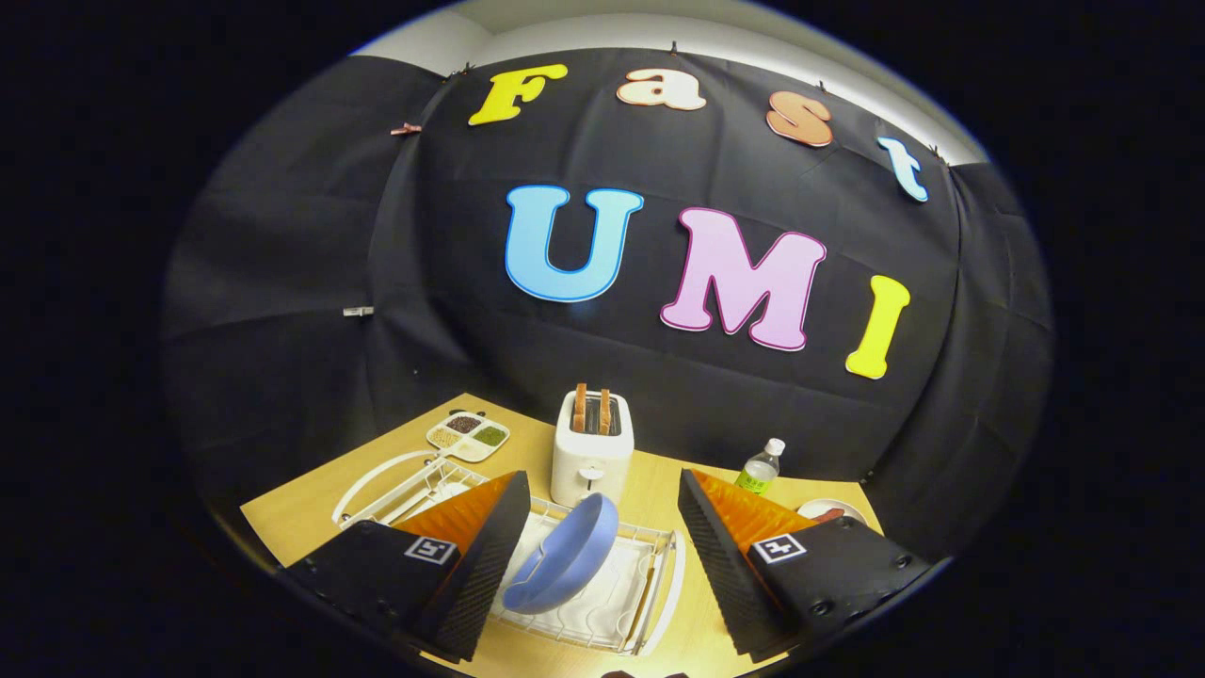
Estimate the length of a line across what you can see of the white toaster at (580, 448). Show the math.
Real size ≈ 11.4 cm
Opposite edges: (553, 446), (632, 453)
Size in pixels = √((632 − 553)² + (453 − 446)²) = 79 px
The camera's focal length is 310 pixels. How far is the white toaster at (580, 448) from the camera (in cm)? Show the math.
Depth = focal length × real size / size in pixels = 310 × 11.4 / 79 = 44.7 cm
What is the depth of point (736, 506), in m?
0.101
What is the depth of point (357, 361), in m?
0.712
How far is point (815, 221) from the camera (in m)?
0.534
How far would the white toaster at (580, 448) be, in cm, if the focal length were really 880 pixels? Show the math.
Depth = focal length × real size / size in pixels = 880 × 11.4 / 79 = 127.0 cm
